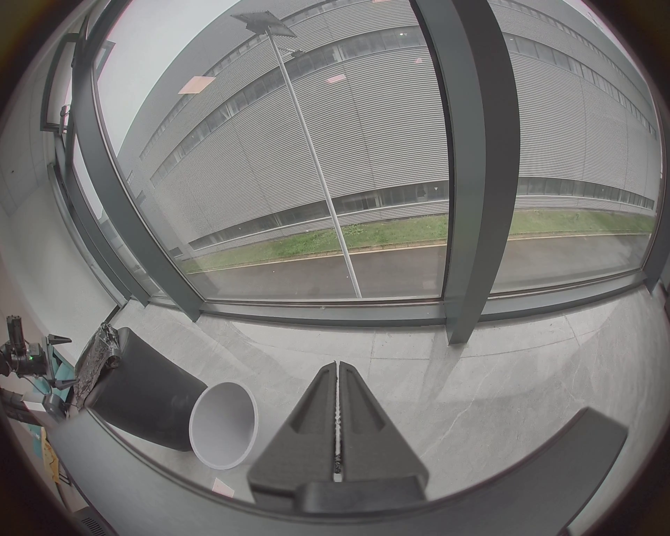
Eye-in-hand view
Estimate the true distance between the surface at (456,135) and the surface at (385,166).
I get 174 mm.
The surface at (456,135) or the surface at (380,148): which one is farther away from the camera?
Farther: the surface at (380,148)
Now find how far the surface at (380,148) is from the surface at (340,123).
My estimate is 111 mm.
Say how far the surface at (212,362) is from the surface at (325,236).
Looks like 823 mm.
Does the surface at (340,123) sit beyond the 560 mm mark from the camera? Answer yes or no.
no
